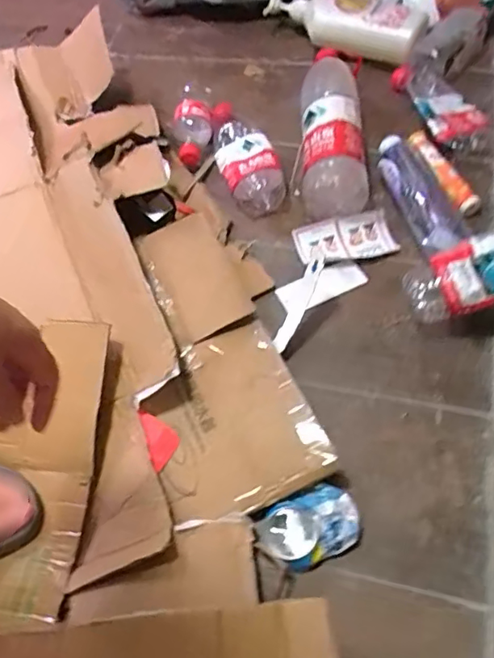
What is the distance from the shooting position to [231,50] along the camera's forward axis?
106.3cm

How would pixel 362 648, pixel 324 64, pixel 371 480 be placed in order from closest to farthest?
pixel 362 648 → pixel 371 480 → pixel 324 64

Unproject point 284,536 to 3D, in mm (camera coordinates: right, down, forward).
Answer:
(39, 218, 573)

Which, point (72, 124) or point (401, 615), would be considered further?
point (72, 124)

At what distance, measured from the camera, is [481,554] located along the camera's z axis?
0.563m

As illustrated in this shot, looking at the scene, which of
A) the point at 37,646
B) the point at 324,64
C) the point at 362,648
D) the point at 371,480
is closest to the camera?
the point at 37,646

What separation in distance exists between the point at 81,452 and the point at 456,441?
421 mm

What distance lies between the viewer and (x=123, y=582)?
1.753ft

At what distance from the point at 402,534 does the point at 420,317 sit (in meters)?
0.254

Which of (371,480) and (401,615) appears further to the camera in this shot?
(371,480)

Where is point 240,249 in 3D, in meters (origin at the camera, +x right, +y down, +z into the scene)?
(-0.009, -0.113, 0.788)

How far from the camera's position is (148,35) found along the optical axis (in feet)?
3.784

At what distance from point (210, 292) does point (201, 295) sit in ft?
0.049

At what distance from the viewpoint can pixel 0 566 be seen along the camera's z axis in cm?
56.5

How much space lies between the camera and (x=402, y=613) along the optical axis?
540 millimetres

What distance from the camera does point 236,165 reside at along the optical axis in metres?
0.836

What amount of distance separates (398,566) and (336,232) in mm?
438

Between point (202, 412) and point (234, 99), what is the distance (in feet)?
2.126

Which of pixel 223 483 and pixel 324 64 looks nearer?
pixel 223 483

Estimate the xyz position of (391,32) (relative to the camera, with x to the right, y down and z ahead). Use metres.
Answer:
(0.237, -0.488, 0.922)

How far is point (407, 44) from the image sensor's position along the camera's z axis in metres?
0.916

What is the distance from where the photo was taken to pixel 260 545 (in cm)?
56.2

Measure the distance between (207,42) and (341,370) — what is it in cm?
76.9
